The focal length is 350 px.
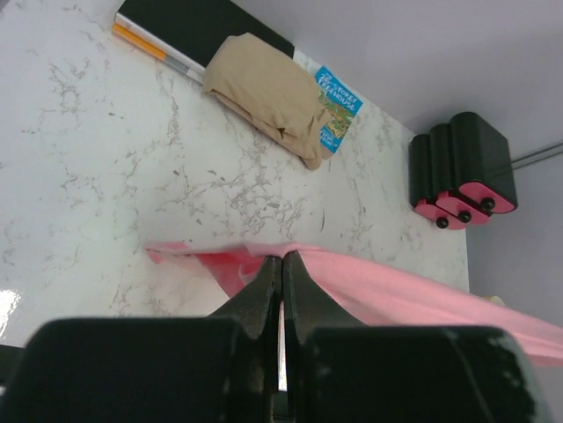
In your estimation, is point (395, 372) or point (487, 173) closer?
point (395, 372)

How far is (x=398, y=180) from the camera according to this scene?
0.873m

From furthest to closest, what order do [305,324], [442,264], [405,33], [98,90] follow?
[442,264]
[405,33]
[98,90]
[305,324]

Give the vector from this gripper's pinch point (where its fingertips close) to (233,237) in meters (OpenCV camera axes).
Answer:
(-0.086, 0.022, 0.421)

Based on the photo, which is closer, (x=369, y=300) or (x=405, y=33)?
(x=369, y=300)

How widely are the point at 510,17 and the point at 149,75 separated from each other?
67.2 cm

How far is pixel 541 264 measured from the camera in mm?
863

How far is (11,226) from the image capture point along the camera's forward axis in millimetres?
408

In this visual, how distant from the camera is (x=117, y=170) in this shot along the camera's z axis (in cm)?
49.5

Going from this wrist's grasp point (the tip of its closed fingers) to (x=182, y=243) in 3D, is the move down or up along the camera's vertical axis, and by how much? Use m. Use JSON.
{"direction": "down", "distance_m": 0.028}

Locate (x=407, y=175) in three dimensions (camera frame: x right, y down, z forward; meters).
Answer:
(0.318, -0.097, 0.903)

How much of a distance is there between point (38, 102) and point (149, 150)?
0.151 metres

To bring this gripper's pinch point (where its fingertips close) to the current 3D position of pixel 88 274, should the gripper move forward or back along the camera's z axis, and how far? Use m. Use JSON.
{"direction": "forward", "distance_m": 0.290}

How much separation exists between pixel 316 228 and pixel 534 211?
25.98 inches

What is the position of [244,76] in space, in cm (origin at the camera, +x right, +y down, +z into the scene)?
(-7.2, -23.6, 59.5)

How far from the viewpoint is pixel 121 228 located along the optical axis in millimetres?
477

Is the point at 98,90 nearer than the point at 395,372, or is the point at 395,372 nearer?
the point at 395,372

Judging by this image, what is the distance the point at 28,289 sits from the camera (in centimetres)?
40.1

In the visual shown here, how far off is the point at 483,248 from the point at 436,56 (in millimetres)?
571

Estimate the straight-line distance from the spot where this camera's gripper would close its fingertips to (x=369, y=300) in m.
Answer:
0.084

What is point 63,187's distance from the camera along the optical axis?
1.478 ft

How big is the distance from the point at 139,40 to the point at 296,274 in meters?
0.583

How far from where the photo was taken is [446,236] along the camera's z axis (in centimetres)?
92.8

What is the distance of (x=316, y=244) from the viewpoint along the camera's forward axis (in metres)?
0.665

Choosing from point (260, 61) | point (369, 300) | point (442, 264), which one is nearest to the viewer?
point (369, 300)

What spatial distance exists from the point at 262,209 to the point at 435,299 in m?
0.433

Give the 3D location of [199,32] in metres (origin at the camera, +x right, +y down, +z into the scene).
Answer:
(-0.155, -0.321, 0.608)
